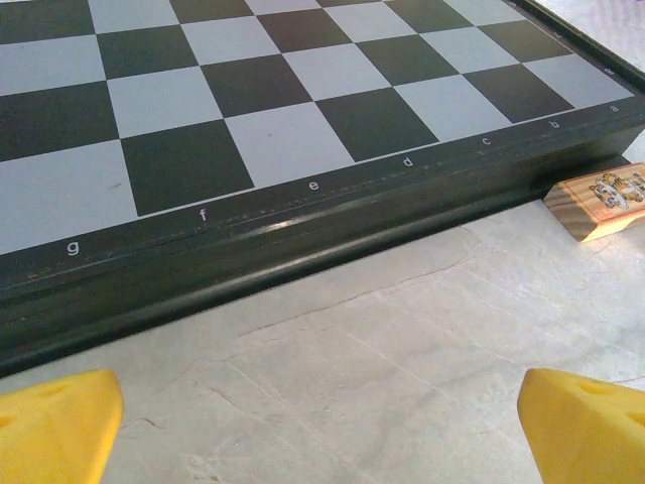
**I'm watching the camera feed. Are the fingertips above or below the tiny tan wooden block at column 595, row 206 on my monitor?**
Below

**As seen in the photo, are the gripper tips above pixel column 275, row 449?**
Yes

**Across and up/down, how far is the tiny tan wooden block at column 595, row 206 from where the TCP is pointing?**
Right by 131 mm; up by 7 mm

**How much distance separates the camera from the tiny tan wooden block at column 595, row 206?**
186 mm

